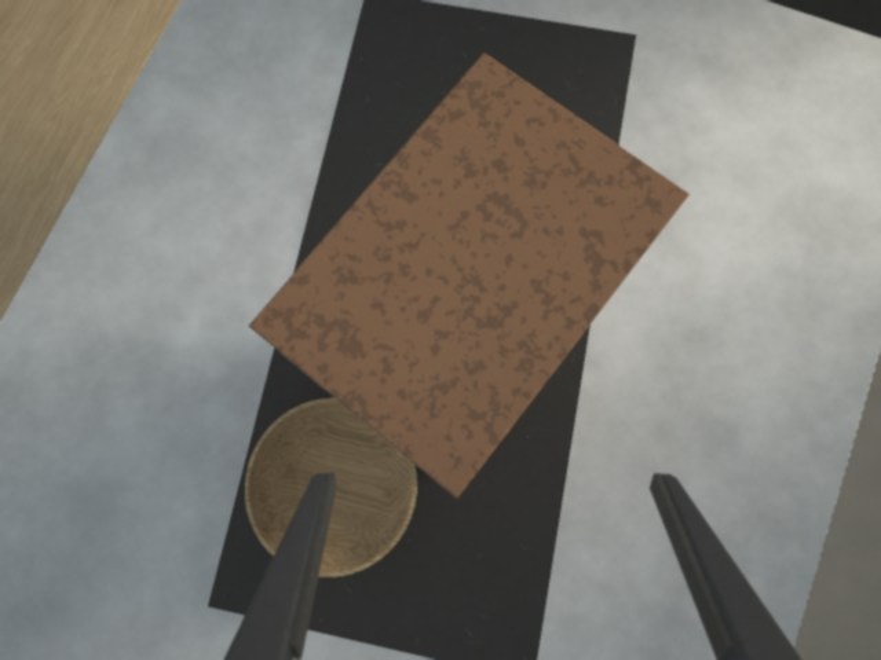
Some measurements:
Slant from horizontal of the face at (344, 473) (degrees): 0 degrees
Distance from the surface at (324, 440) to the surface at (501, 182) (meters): 0.270 metres
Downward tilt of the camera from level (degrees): 80 degrees
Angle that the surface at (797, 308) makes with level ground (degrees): 0 degrees
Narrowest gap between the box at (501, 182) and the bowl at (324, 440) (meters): 0.006 metres
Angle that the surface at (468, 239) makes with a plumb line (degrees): 90 degrees
